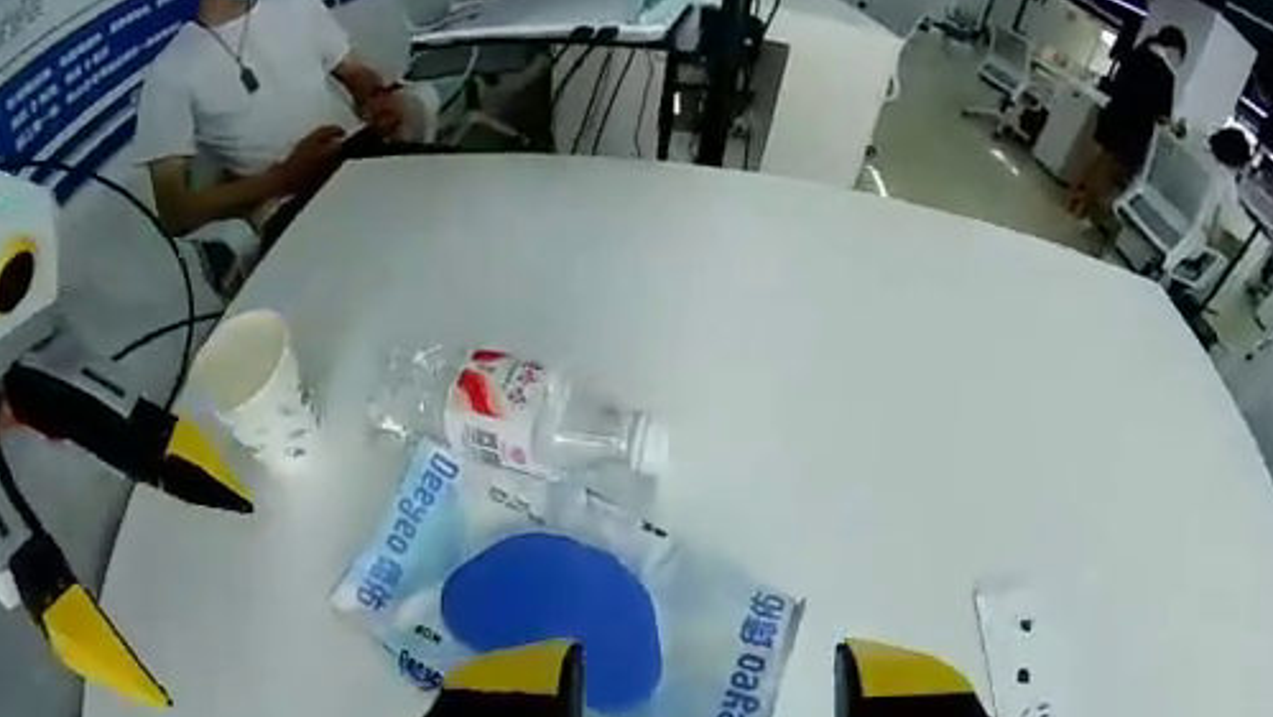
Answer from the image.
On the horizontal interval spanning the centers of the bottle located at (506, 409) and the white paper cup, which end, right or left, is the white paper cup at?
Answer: Left
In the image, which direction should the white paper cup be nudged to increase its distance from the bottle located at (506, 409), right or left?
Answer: Left
